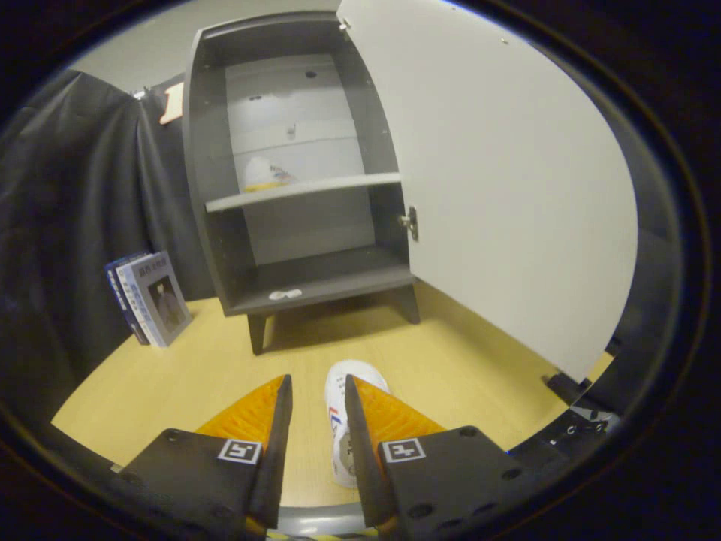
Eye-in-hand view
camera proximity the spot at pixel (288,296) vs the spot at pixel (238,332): The spot at pixel (288,296).
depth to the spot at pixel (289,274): 53.4 cm.
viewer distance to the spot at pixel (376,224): 65.3 cm.
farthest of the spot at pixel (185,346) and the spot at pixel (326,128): The spot at pixel (326,128).
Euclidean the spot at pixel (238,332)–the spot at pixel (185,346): 14.8 cm.
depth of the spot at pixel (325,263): 58.7 cm.
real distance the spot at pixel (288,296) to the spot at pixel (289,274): 13.3 cm.
